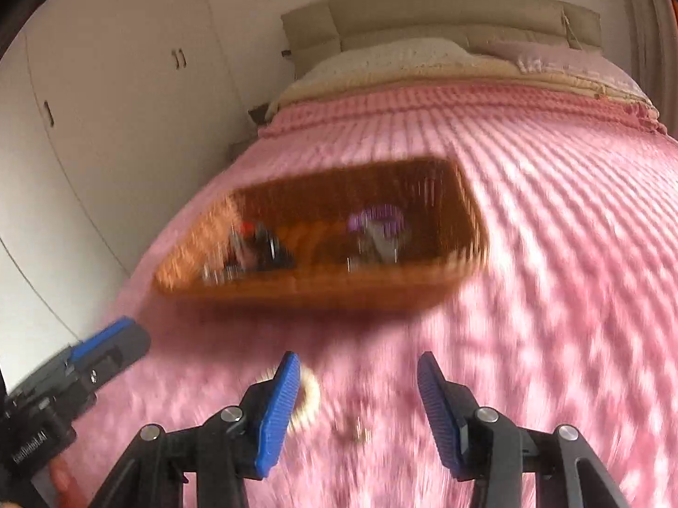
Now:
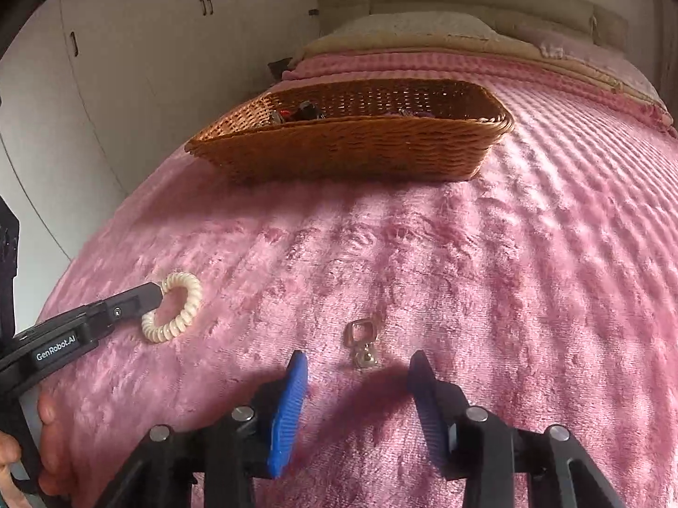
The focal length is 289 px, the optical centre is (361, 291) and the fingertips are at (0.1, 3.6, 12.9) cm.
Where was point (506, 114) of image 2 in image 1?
[479, 235]
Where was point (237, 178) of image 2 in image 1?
[210, 304]
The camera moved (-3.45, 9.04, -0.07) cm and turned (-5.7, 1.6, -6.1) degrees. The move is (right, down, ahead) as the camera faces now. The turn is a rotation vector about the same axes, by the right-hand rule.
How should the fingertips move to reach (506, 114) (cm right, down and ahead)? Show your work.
Same point in image 1: (479, 235)
Lens distortion: too large to triangulate
Depth: about 16.7 cm
Right of the camera: about 10.9 cm
Down from the camera: about -13.3 cm
Offset = (right, down, depth) - fingertips = (10.9, -13.3, 16.7) - (0.1, 3.6, 12.9) = (10.8, -16.9, 3.8) cm
Would the fingertips close on that exact spot? no
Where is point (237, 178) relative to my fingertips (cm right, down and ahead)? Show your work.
Same point in image 1: (210, 304)
Lens distortion: too large to triangulate
Depth: about 25.2 cm
Right of the camera: about -12.3 cm
Down from the camera: about -11.2 cm
Offset = (right, down, depth) - fingertips = (-12.3, -11.2, 25.2) - (0.1, 3.6, 12.9) = (-12.4, -14.8, 12.3) cm
Would the fingertips close on that exact spot? no
